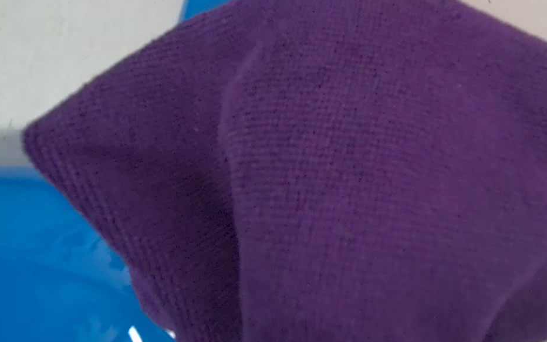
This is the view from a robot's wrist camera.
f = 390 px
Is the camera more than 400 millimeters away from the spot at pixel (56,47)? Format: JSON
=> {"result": false}
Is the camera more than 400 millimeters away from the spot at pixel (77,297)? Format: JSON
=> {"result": false}
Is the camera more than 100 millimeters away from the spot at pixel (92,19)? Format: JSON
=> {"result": true}
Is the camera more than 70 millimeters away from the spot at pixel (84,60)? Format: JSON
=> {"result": true}
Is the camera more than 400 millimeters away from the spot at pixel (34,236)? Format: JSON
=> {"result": false}
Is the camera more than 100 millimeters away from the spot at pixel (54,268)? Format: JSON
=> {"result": true}
